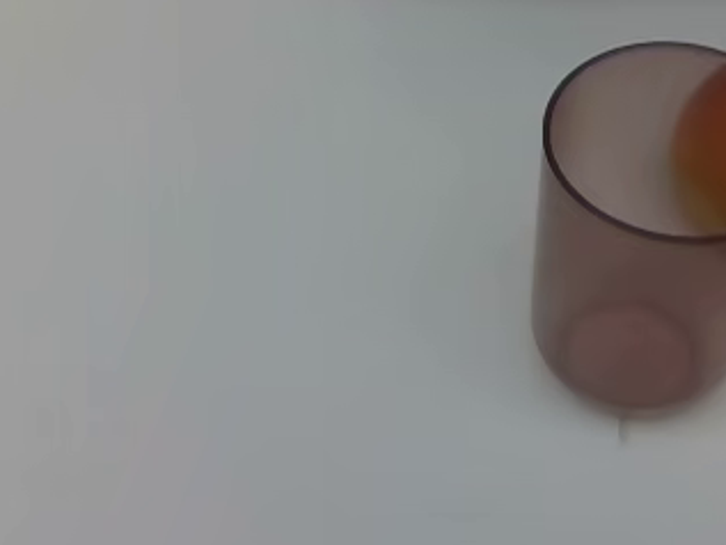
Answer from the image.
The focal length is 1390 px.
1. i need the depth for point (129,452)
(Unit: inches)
Around 16.8 inches.
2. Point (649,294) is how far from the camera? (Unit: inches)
The camera is 14.3 inches from point (649,294).
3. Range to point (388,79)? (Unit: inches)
That's 20.0 inches.
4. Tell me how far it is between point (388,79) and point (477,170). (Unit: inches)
About 2.1 inches.
